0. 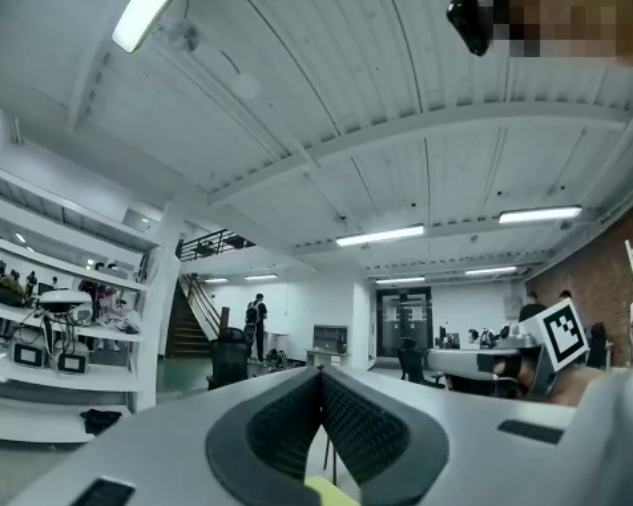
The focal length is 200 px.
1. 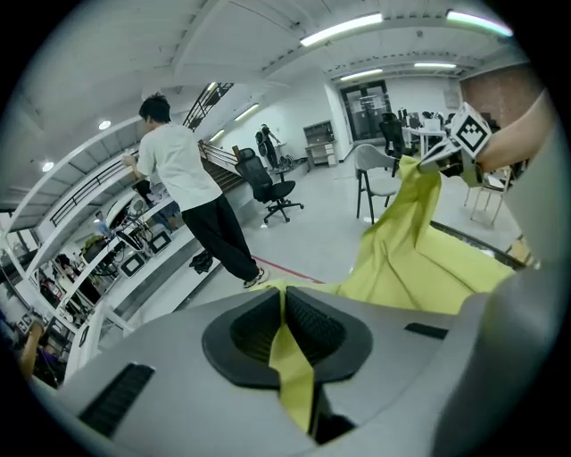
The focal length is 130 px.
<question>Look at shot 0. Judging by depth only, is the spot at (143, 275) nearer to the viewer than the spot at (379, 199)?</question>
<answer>yes</answer>
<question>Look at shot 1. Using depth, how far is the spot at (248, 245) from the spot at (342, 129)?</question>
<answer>approximately 14.4 ft</answer>
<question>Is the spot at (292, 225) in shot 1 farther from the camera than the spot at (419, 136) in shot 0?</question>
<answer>yes</answer>
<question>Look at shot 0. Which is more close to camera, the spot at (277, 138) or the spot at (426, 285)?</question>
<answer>the spot at (277, 138)</answer>
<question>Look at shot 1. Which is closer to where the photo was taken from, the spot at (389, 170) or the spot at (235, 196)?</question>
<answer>the spot at (389, 170)</answer>
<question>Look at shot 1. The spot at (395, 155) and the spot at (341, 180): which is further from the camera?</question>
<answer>the spot at (341, 180)</answer>
